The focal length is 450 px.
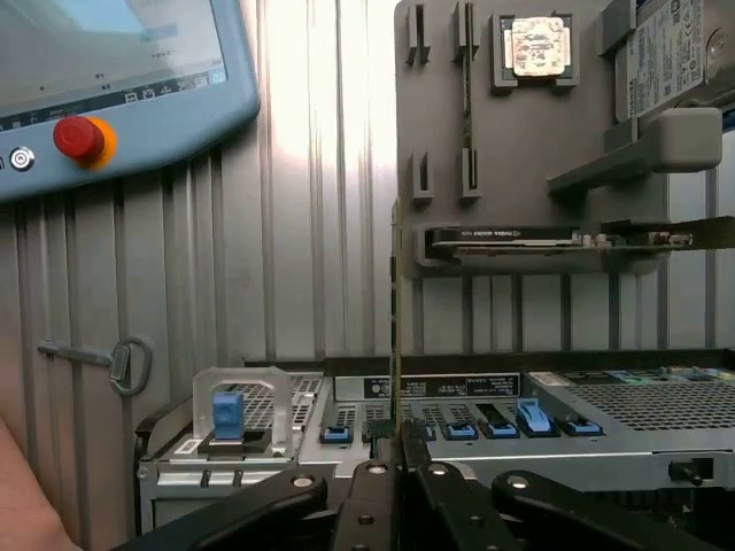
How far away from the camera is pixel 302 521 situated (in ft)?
0.308

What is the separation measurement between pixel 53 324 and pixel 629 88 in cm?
47.8

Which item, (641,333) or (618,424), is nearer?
(618,424)

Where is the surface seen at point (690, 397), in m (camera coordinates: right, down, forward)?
(0.200, 0.072, 0.275)

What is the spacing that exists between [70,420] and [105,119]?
239mm

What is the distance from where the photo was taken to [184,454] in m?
0.208

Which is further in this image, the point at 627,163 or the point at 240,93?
the point at 240,93

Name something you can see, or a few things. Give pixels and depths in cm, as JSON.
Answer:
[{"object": "pendant screen", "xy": [103, 47], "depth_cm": 32.5}]

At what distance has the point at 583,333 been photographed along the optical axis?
0.364m

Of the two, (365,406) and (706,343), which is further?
(706,343)

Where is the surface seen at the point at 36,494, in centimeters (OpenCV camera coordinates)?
(-25.1, 16.2, 34.1)

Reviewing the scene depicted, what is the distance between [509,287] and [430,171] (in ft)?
0.373

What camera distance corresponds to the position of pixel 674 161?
0.217 meters

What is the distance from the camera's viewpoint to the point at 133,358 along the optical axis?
361 mm

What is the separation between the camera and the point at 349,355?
0.362m

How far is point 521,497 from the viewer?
0.093 meters

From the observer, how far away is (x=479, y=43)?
327mm

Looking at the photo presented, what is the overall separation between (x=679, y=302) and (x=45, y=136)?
1.639 ft
